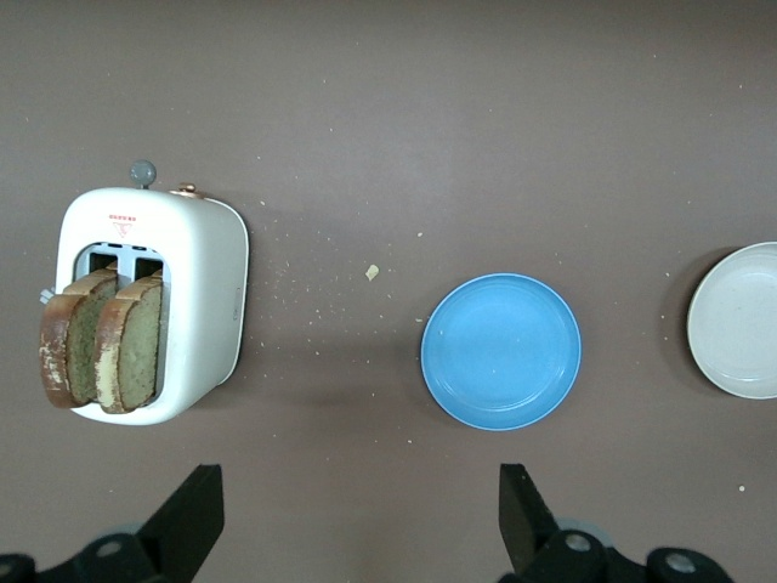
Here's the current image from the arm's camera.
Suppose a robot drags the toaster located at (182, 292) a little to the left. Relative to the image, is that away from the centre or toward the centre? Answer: away from the centre
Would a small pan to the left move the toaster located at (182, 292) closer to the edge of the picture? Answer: no
